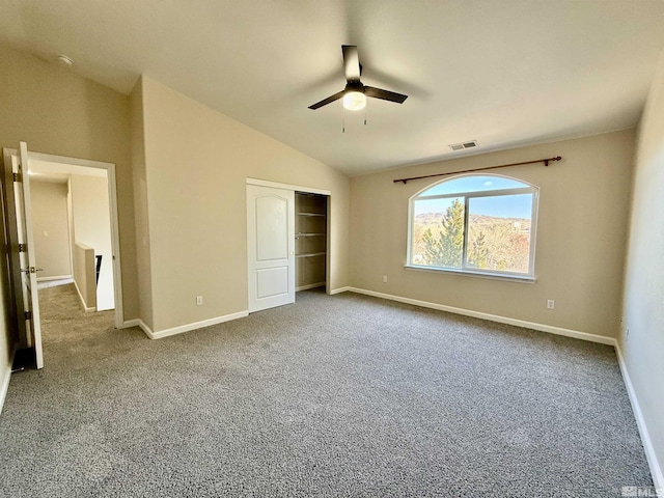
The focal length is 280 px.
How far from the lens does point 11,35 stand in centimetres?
267

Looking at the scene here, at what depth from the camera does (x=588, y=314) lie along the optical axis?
3344 millimetres

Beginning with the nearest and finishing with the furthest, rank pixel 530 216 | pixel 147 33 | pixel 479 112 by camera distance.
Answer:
pixel 147 33, pixel 479 112, pixel 530 216

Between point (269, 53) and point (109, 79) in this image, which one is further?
point (109, 79)

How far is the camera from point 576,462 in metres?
1.61

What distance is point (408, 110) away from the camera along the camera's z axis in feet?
10.3

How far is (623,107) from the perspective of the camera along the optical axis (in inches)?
106

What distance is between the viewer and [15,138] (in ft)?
9.56

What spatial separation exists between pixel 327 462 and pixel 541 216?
3.77 metres

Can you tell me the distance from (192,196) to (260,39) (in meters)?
1.99

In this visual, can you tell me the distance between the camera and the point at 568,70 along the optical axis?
7.43ft

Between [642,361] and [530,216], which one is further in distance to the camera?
[530,216]

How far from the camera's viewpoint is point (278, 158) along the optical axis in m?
4.44

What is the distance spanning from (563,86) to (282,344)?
12.3 ft

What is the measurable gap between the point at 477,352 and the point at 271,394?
223 centimetres

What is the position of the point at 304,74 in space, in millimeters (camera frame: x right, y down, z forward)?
(-274, -1742, 2766)

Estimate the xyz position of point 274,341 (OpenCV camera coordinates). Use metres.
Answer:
(-0.68, 1.10, 3.29)

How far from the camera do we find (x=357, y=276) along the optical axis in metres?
5.80

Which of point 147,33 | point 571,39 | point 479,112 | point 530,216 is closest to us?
point 571,39

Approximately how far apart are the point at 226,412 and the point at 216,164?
9.83 ft

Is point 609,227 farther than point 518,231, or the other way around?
point 518,231

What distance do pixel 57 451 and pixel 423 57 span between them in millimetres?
3776

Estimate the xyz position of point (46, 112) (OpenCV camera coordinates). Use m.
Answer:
(-3.15, -1.50, 3.06)
